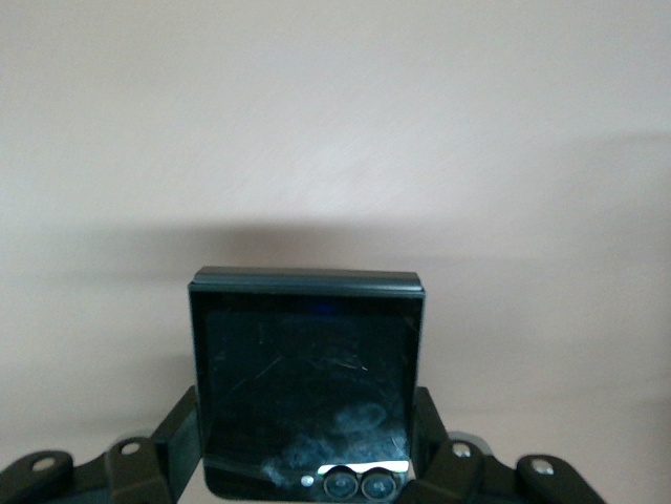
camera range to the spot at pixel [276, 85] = 20cm.
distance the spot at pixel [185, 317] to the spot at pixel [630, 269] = 24cm.
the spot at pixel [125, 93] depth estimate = 20cm.
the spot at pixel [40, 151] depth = 20cm.
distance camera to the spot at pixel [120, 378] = 21cm.
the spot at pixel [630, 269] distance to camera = 22cm.
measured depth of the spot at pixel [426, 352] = 22cm.
